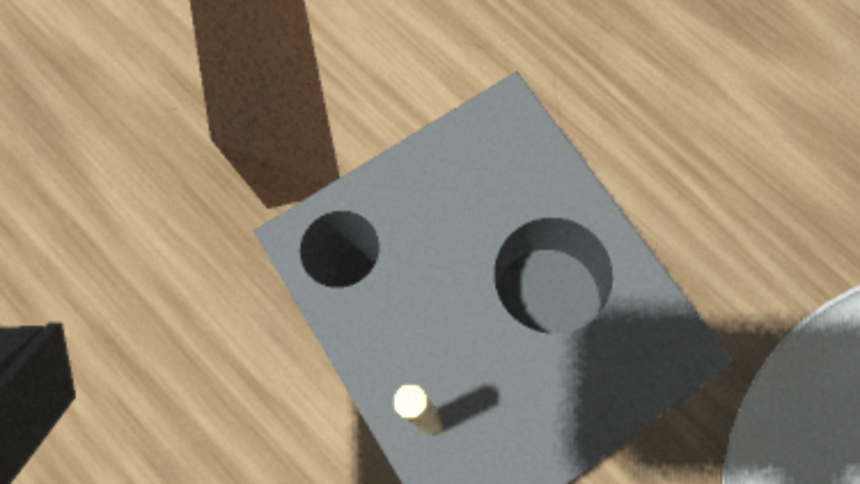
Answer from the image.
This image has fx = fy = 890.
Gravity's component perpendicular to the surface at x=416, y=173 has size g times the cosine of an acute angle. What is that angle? 0 degrees
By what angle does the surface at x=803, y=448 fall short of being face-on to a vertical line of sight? 0 degrees
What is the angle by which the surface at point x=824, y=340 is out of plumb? 69 degrees
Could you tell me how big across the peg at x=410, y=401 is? 0.5cm
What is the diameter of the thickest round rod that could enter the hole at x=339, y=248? 1.7cm
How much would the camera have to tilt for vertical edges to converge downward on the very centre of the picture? 16 degrees
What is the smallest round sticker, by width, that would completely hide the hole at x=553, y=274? 2.5cm
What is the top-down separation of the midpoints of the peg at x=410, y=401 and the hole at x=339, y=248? 4.2cm
